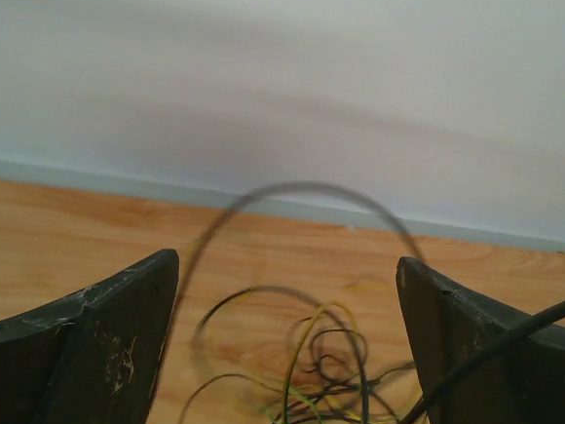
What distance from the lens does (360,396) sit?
0.303 m

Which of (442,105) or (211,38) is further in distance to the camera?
(442,105)

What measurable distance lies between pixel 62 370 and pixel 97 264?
270 mm

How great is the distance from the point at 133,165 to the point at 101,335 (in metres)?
0.312

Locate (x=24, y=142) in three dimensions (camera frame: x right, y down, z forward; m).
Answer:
(-0.241, -0.065, 0.355)

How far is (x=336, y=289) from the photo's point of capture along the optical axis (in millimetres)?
351

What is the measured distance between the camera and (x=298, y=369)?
1.001 ft

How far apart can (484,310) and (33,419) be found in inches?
3.86

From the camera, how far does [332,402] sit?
0.297 metres

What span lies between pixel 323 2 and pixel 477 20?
0.102 m

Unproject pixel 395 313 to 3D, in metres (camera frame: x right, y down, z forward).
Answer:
(0.104, 0.094, 0.350)

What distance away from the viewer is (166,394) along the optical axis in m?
0.278

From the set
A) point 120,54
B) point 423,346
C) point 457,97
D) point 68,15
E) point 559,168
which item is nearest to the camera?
point 423,346

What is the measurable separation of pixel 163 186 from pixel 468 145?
29.3 cm

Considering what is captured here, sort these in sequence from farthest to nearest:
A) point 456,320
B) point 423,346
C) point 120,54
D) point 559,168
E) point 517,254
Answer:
point 517,254 > point 559,168 > point 120,54 > point 423,346 > point 456,320

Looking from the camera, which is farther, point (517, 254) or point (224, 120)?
point (517, 254)

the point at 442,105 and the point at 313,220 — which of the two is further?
the point at 313,220

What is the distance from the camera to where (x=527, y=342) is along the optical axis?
0.069m

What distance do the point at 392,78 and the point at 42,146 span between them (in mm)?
320

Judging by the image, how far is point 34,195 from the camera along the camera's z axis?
1.131ft

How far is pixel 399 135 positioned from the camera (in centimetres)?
33.3

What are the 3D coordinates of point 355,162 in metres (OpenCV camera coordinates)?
(0.069, -0.047, 0.363)

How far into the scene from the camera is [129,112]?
32.1cm
